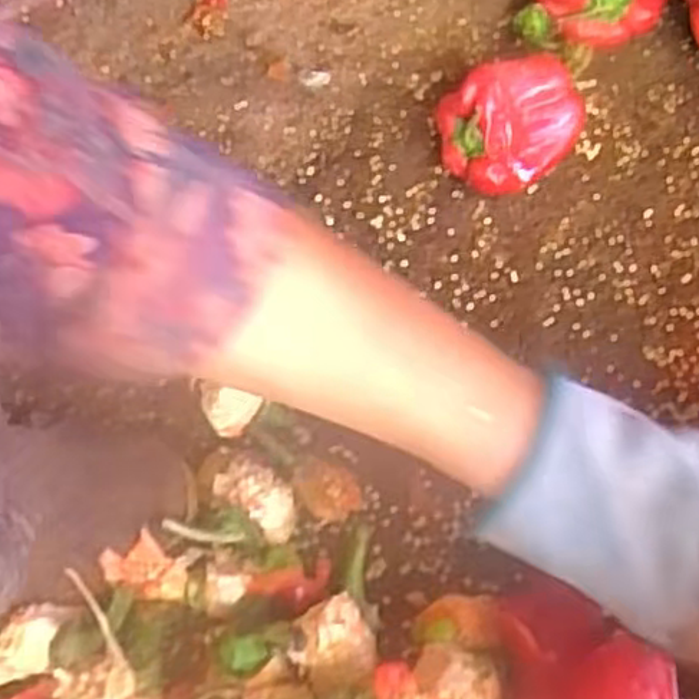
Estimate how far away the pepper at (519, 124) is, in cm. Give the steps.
Opposite edges: (434, 120), (587, 120)
Actual span ≈ 8.3 cm
Span in pixels = 587 - 434 = 153 px
Focal length ≈ 940 px
Distance = focal length · actual span / span in pixels = 940 · 8.3 / 153 = 51.0 cm
